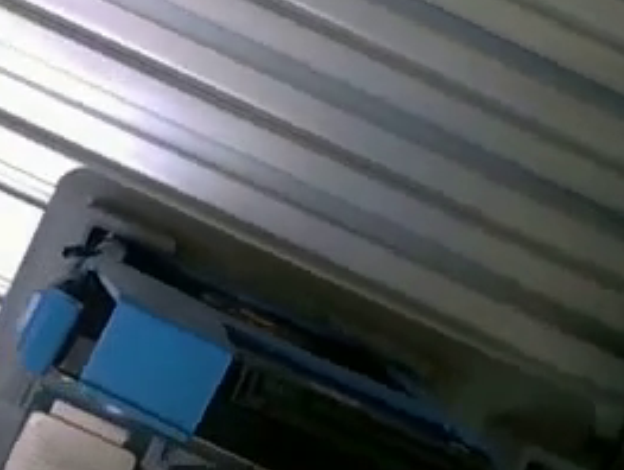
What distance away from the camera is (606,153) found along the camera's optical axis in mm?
359

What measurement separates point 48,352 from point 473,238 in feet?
0.680

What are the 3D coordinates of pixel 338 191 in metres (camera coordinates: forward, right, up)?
(0.346, 0.008, 0.016)

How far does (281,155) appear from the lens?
342mm

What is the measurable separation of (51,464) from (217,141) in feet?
0.420

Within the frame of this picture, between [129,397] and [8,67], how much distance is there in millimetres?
182

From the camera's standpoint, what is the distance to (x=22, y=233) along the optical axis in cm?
32.7

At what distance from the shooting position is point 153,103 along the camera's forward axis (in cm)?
33.3

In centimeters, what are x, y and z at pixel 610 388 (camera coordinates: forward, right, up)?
(36.5, 10.6, -5.6)

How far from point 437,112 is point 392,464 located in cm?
17.6

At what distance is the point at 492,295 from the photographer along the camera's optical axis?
356 mm

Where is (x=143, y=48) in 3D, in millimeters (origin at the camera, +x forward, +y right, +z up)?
(331, -61, 67)

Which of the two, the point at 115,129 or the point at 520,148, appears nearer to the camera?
the point at 115,129

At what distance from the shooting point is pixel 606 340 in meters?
0.364

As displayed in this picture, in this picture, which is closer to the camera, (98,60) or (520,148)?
(98,60)

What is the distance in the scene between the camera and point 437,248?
13.88 inches

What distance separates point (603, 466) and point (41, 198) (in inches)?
8.94

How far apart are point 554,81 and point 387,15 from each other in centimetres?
6.4

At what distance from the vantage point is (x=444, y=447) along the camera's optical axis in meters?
0.205

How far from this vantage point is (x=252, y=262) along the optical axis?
33.9cm
